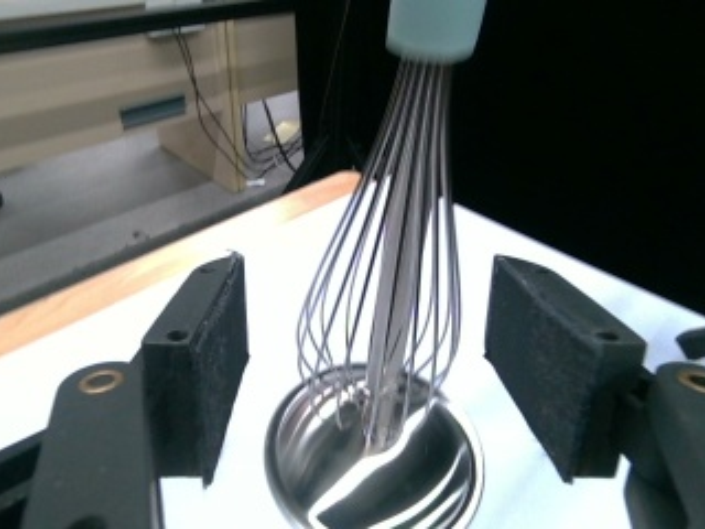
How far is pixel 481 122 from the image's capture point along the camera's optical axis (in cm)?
120.4

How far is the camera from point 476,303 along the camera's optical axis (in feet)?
1.486

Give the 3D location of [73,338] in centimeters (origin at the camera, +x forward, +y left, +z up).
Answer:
(38.1, 23.4, -6.2)

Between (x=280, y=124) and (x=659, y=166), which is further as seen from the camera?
(x=280, y=124)

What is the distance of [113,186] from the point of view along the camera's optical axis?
5.854 ft

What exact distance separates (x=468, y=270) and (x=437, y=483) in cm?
23.8

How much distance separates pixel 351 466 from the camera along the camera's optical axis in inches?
12.19

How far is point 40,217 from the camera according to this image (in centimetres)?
158.5

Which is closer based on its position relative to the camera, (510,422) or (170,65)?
(510,422)

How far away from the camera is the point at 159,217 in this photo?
1628mm

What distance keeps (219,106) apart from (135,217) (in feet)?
1.594

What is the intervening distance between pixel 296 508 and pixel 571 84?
3.348ft

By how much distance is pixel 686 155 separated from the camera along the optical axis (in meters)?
0.939

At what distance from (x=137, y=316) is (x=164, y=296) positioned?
3.2 cm

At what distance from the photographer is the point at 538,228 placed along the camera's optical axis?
48.34 inches

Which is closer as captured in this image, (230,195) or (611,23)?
(611,23)

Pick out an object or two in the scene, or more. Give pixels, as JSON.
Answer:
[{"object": "whisk", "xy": [391, 265]}]

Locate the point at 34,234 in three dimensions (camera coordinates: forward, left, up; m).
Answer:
(1.506, 1.064, 0.100)
